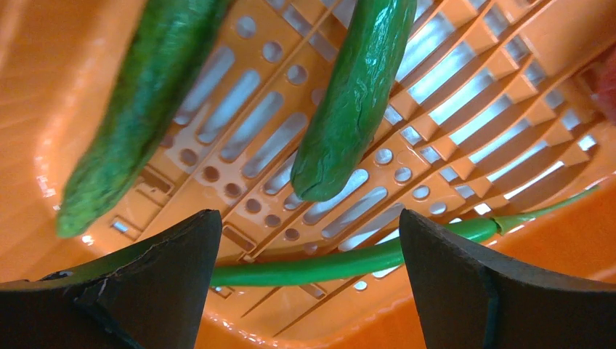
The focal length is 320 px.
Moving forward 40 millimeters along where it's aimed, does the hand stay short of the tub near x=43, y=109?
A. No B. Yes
B
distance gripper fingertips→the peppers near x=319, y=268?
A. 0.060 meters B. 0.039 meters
A
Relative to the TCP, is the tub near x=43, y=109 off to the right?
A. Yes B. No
B
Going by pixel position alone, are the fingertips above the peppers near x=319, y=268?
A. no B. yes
B
